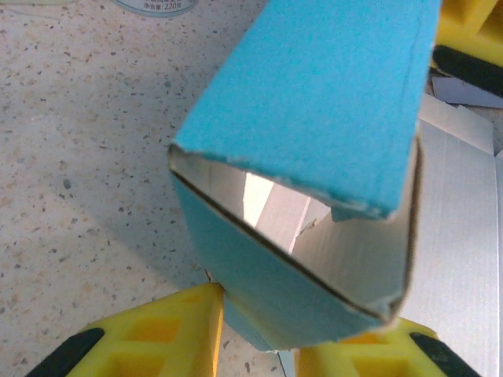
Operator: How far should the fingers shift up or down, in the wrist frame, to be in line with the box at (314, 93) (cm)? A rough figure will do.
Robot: up: 7
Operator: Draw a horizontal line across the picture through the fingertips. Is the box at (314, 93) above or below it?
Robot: above
